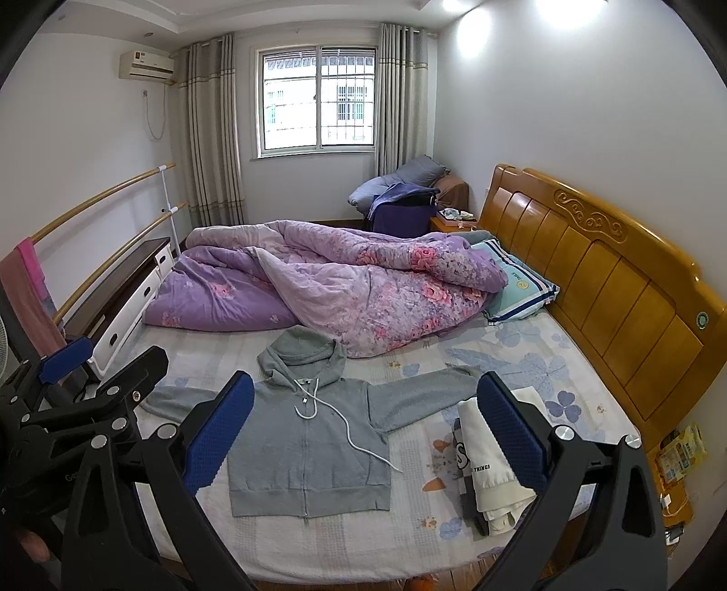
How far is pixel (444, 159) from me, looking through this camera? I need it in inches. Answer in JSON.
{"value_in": 109.1}

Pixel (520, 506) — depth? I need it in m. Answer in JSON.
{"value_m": 0.451}

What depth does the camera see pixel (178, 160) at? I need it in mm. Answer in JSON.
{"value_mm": 2648}

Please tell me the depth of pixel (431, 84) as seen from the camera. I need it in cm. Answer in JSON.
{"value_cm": 260.1}

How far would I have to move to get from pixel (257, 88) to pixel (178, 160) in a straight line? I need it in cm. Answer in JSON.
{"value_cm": 130.3}

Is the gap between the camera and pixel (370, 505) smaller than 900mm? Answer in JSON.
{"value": true}

